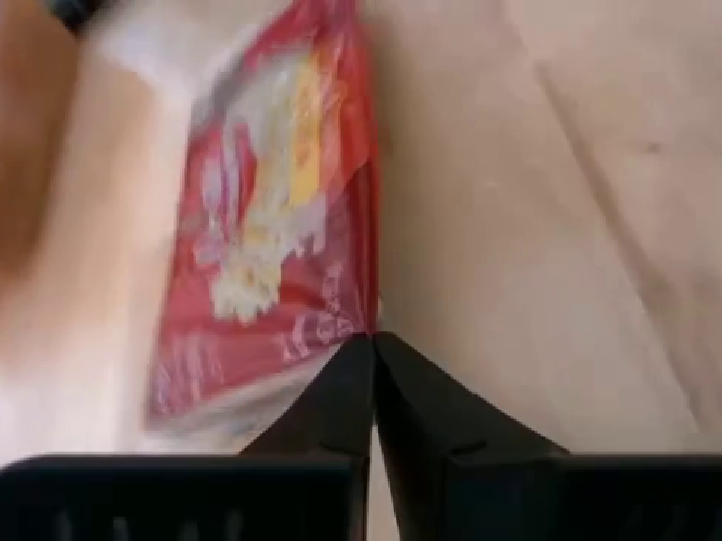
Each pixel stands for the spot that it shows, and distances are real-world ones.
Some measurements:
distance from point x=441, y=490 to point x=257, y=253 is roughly 10.8 centimetres
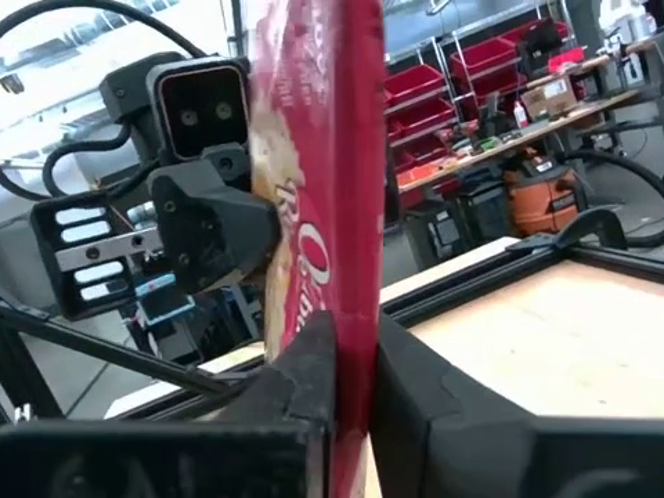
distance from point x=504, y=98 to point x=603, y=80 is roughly 63.9 centimetres
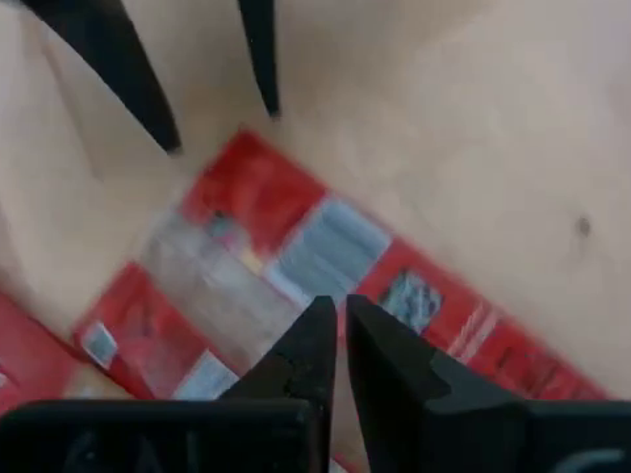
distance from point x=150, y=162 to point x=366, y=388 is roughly 13.1 centimetres
